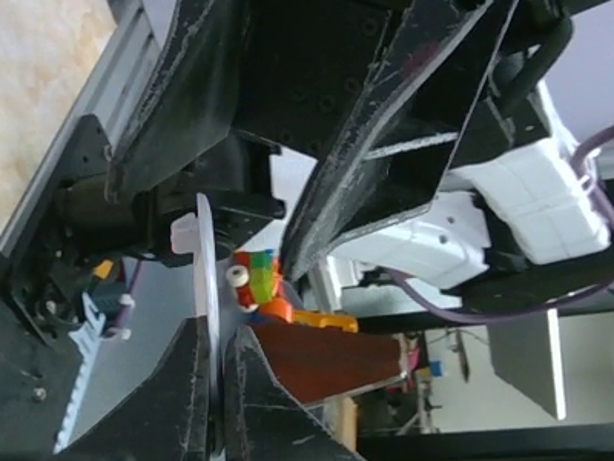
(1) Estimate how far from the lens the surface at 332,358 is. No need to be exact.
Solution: 82 cm
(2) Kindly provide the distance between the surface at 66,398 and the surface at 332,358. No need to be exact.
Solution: 44 cm
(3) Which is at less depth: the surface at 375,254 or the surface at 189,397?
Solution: the surface at 189,397
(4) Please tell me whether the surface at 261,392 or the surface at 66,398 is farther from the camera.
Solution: the surface at 66,398
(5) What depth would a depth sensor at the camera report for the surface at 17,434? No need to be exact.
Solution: 37 cm
